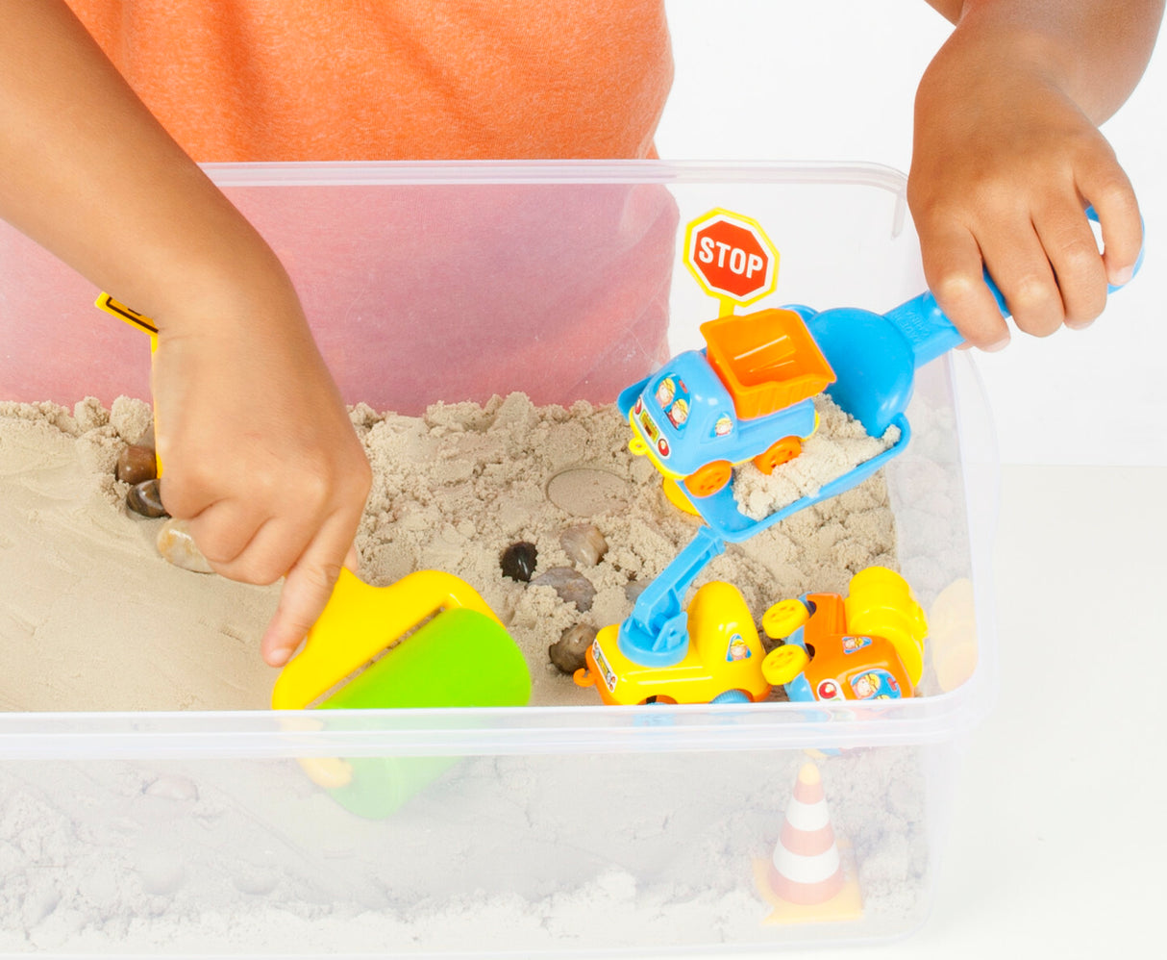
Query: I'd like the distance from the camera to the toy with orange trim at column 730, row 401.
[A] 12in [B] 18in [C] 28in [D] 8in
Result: [C]
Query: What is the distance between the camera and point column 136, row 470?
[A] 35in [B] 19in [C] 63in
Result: [A]
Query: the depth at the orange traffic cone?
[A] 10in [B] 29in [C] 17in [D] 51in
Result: [B]
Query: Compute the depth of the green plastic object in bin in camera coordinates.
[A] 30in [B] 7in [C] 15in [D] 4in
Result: [A]
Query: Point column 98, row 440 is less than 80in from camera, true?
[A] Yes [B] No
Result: [A]
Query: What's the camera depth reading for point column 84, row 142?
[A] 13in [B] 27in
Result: [B]
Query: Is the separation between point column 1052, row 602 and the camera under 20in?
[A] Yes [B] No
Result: [B]
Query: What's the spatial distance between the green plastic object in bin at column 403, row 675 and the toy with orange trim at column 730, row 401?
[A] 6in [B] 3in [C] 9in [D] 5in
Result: [A]
